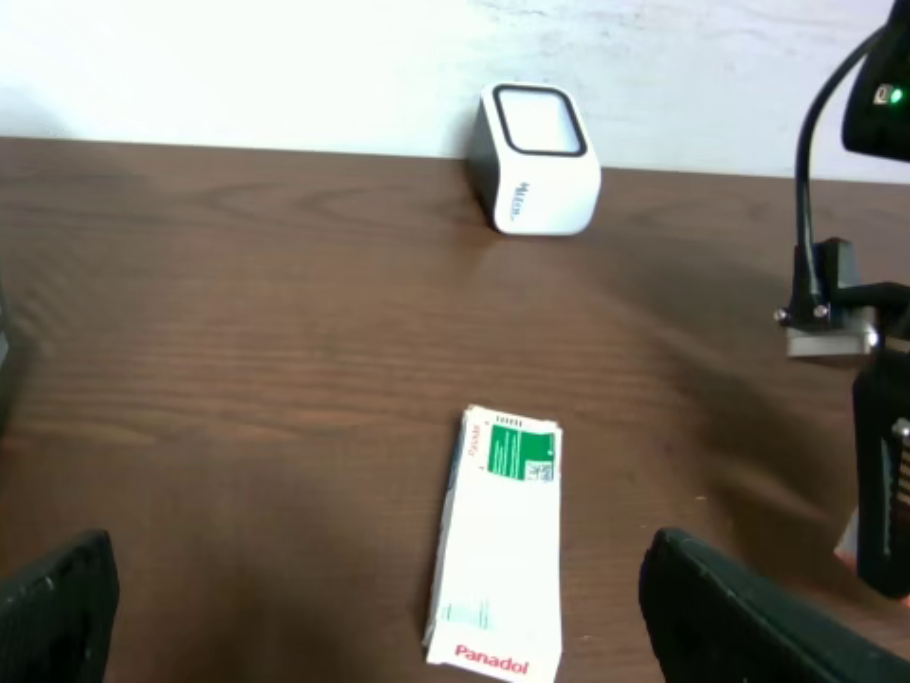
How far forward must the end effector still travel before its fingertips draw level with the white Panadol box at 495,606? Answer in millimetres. 110 millimetres along the approach axis.
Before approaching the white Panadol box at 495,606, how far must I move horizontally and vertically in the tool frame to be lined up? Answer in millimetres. You'd move 49 millimetres right and 138 millimetres down.
